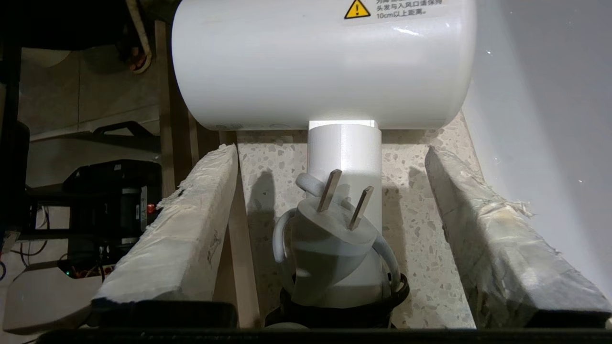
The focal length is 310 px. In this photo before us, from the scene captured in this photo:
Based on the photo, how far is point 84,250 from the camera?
0.836 m

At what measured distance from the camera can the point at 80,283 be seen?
0.826m

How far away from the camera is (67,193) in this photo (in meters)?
0.872

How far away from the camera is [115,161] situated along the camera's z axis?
34.05 inches

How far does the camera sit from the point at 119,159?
0.866 meters

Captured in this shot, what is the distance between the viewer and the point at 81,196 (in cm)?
86.9
